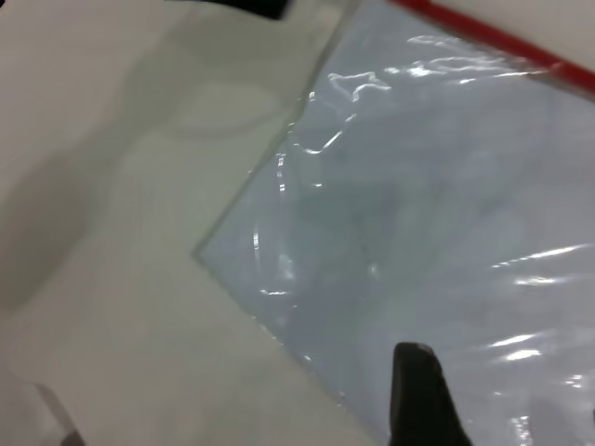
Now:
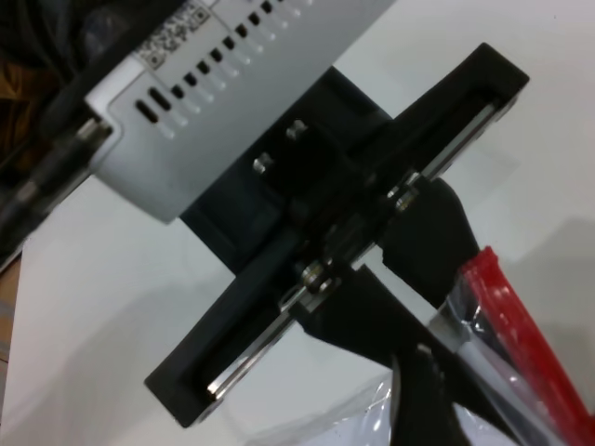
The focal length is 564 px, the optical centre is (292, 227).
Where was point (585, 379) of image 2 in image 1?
[412, 62]
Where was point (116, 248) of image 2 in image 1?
[19, 123]
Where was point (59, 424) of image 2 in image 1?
[33, 258]
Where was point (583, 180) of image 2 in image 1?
out of view
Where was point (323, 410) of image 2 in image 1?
[261, 146]
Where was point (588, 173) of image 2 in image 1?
out of view
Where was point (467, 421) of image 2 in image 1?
[355, 103]
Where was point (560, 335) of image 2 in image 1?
[393, 46]
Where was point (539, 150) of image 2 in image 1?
out of view
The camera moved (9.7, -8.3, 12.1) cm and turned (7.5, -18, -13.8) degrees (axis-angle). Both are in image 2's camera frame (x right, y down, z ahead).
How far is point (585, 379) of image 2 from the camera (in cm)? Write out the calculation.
Same point in image 1: (412, 62)
Lens distortion: small
Without the rotation = (412, 62) rotated by (-7.5, 18, 13.8) degrees = (643, 182)
Disparity in y = 182 − 379 = -197 px
Pixels from centre = 182 − 227 = -45 px
Depth = (focal length × move down − pixels from centre × move ahead) / disparity = (564 × (-8.3) − (-45) × 12.1) / (-197) = (-4681.2 − (-544.5)) / (-197) = -4136.7 / (-197) = 21.0 cm
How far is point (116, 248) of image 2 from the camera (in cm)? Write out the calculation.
Same point in image 1: (19, 123)
Lens distortion: small
Without the rotation = (19, 123) rotated by (-7.5, 18, 13.8) degrees = (236, 168)
Disparity in x = 236 − 116 = 120 px
Pixels from centre = 236 − 292 = -56 px
Depth = (focal length × move right − pixels from centre × move ahead) / disparity = (564 × 9.7 − (-56) × 12.1) / 120 = (5470.8 − (-677.6)) / 120 = 6148.4 / 120 = 51.2 cm
